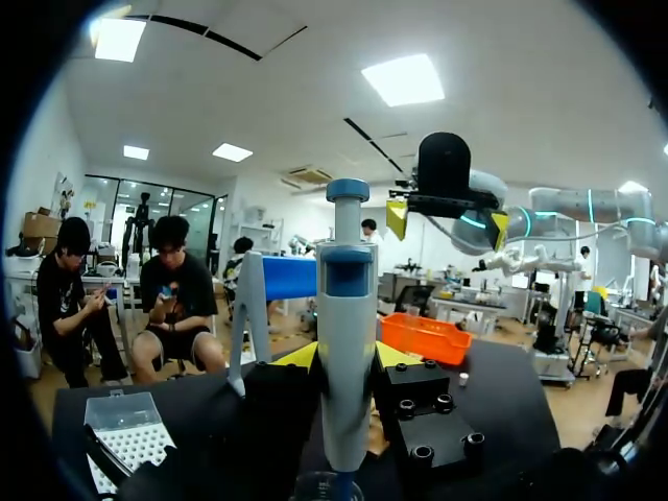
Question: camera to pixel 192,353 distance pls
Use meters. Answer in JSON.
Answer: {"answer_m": 0.920}

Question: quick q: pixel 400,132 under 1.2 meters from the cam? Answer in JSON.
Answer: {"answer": false}

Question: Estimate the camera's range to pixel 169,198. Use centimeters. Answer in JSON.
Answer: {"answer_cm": 404.2}

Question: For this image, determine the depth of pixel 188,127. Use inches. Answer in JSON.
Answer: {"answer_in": 85.3}

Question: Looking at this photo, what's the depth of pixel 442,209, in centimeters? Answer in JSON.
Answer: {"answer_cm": 24.9}

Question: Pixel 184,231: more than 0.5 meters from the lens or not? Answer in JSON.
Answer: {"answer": true}

